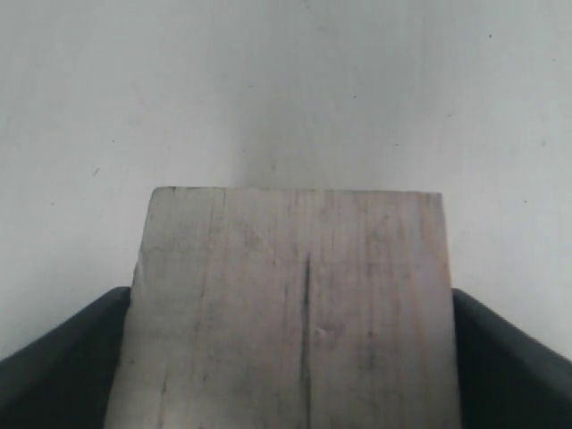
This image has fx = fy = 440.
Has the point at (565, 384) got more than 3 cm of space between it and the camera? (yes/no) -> yes
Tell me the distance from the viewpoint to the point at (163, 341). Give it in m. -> About 0.099 m from the camera.
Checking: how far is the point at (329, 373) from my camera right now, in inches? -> Somewhere near 3.7 in.
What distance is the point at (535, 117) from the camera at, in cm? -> The point at (535, 117) sits about 21.8 cm away.
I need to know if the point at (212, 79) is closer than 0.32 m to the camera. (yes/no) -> yes
